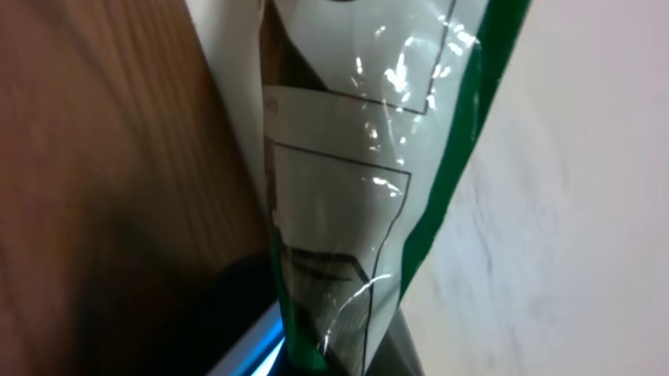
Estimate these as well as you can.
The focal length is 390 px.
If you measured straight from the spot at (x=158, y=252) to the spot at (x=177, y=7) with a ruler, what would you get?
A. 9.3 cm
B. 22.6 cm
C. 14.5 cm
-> C. 14.5 cm
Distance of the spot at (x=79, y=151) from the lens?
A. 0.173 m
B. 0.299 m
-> A. 0.173 m
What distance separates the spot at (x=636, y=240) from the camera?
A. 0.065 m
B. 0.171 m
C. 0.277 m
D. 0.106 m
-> B. 0.171 m
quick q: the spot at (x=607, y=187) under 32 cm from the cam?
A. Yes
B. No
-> A. Yes
